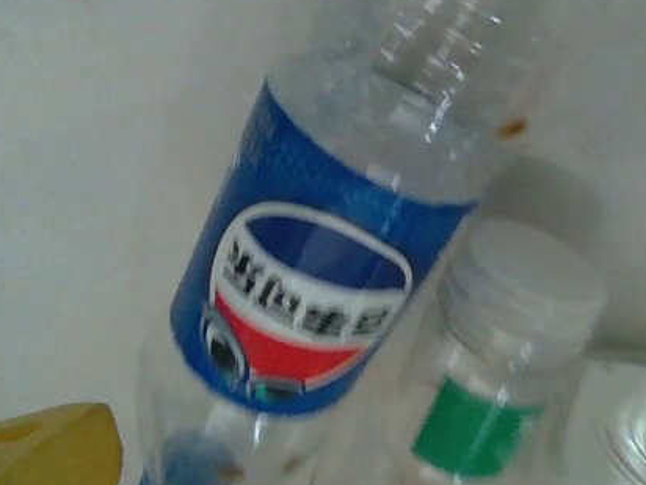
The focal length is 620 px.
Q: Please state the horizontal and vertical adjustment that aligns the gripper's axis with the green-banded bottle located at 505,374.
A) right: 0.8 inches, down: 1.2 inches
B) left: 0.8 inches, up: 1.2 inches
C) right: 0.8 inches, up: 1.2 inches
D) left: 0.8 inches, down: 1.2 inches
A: A) right: 0.8 inches, down: 1.2 inches
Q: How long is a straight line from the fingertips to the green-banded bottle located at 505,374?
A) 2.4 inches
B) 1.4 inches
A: A) 2.4 inches
